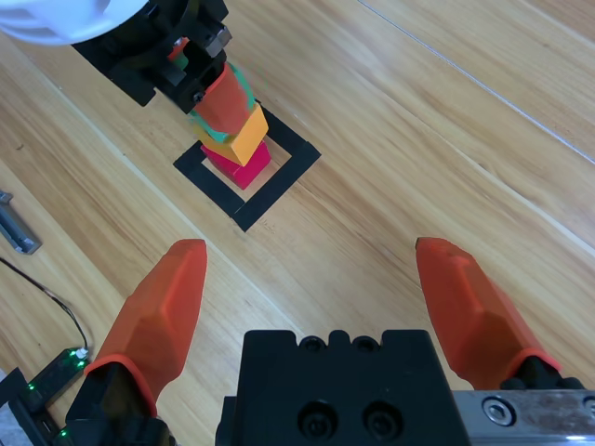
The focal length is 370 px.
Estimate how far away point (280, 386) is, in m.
0.07
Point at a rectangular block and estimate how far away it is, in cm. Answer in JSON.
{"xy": [240, 146], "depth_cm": 27.7}
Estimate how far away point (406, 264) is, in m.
0.32
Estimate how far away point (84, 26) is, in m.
0.12
